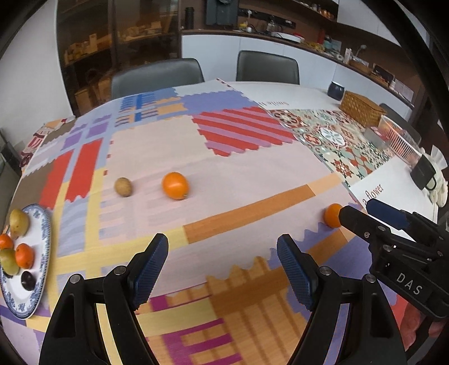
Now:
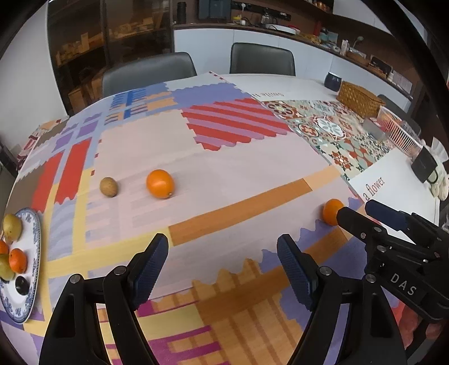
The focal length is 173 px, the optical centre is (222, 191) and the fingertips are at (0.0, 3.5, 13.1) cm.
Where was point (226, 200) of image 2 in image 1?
[238, 202]
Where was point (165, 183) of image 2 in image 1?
[181, 185]
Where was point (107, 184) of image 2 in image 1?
[122, 184]
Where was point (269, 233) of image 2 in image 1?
[276, 233]
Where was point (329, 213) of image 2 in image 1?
[331, 216]
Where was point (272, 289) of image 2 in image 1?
[280, 284]
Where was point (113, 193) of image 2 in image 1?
[128, 193]
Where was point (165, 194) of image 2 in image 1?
[180, 195]
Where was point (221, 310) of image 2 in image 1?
[233, 304]
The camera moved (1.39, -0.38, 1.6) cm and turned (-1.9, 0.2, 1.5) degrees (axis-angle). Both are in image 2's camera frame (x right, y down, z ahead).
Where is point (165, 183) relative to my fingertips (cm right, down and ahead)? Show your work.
In image 1: (181, 185)
Lens distortion: too large to triangulate
Estimated depth ≈ 18.8 cm
Right of the camera ≈ -6.4 cm
Down from the camera ≈ -0.8 cm
From the fingertips = (right, down, depth) − fingertips = (-6.4, -0.8, 18.8) − (0.0, 3.5, 13.1) = (-6.4, -4.3, 5.7) cm
Between the fingers? no
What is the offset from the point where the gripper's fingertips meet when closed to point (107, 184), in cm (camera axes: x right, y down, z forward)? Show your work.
In image 1: (122, 184)
Lens distortion: too large to triangulate
Estimated depth ≈ 18.7 cm
Right of the camera ≈ -14.9 cm
Down from the camera ≈ -0.8 cm
From the fingertips = (right, down, depth) − fingertips = (-14.9, -0.8, 18.7) − (0.0, 3.5, 13.1) = (-14.9, -4.3, 5.6) cm
Between the fingers? no
